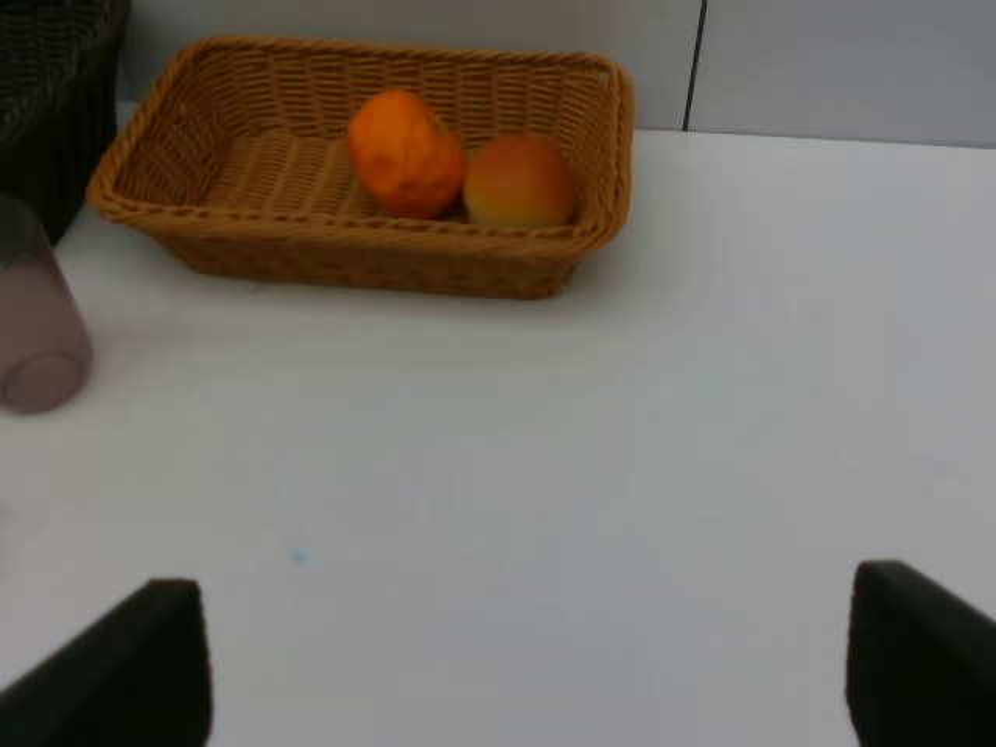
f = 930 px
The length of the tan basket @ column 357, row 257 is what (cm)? Roughly 29.6cm.
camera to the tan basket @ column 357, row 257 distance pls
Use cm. Roughly 51.5cm.
